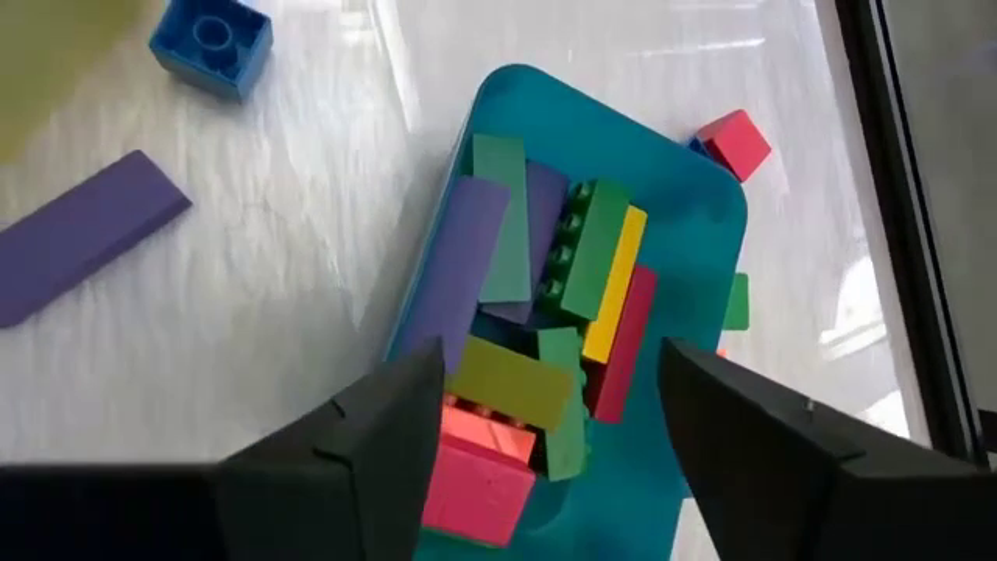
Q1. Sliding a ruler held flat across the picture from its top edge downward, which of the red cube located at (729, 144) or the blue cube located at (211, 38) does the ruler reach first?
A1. the blue cube

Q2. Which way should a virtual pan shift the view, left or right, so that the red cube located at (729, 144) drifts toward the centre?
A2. right

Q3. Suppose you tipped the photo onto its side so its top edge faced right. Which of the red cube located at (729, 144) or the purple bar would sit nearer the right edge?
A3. the red cube

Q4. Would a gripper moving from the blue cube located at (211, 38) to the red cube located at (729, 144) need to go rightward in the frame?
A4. yes

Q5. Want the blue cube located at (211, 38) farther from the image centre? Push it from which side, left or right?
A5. right

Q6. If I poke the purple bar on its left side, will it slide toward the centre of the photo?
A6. yes

